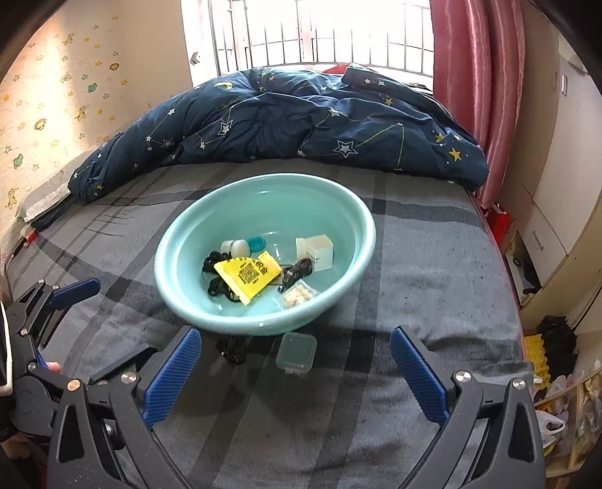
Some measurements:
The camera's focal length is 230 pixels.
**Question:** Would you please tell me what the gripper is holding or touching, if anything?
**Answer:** The gripper with blue pads is open and isn't holding anything.

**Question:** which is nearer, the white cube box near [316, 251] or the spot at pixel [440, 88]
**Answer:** The white cube box near [316, 251].

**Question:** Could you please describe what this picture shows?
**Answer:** A round, pale teal basin with a yellow packet and other small items in it sits on a grey plaid bedsheet, with a dark blue star-patterned quilt and a barred window behind it and black gripper arms with blue pads in front.

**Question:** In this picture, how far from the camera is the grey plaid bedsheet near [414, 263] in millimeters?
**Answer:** 319 millimetres.

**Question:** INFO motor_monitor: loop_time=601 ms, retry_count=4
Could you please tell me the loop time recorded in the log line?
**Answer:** The recorded loop time is 601 ms.

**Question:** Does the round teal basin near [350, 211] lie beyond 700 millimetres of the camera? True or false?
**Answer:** False.

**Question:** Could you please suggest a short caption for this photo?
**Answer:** Basin of small items on a bed

